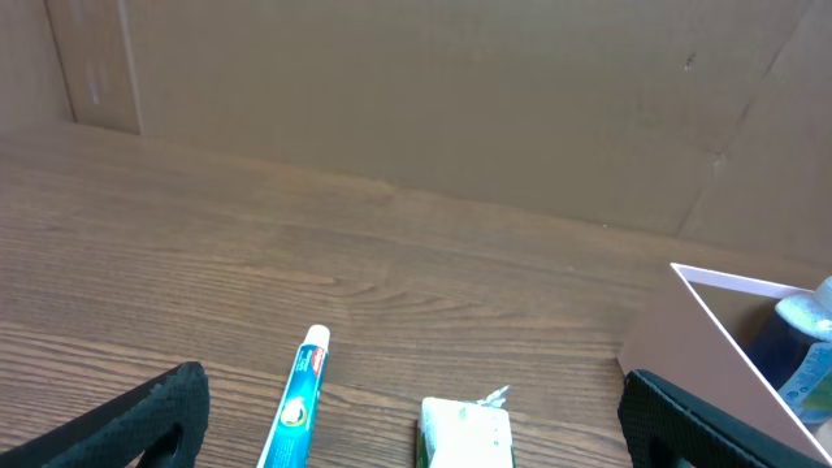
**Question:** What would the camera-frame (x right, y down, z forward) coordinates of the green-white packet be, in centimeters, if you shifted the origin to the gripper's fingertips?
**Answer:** (2.8, 8.6, 15.0)

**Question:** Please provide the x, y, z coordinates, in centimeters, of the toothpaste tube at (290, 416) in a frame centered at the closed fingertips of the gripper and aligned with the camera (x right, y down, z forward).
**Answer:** (-7.5, 7.5, 15.6)

